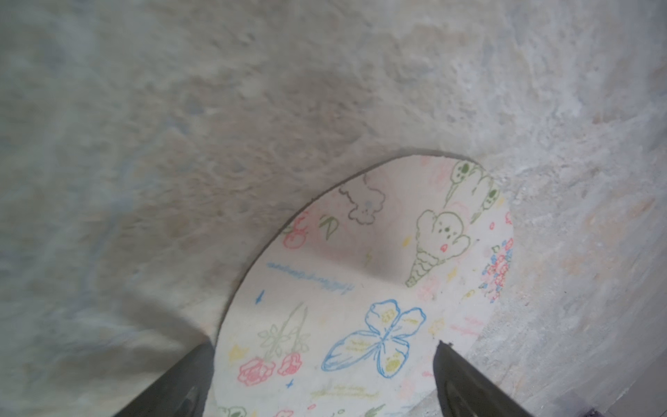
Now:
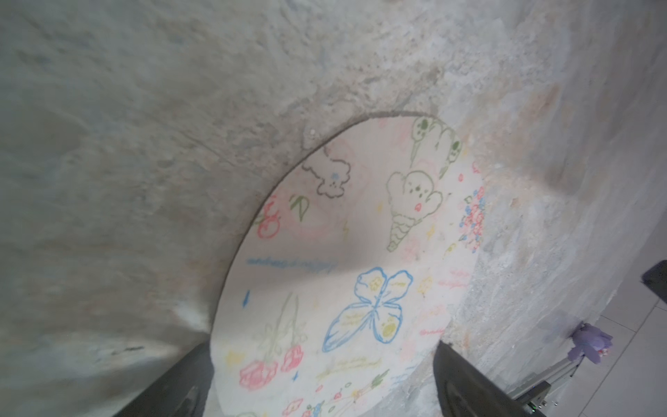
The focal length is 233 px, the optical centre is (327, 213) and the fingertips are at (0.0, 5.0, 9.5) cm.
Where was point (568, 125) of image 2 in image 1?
[640, 217]
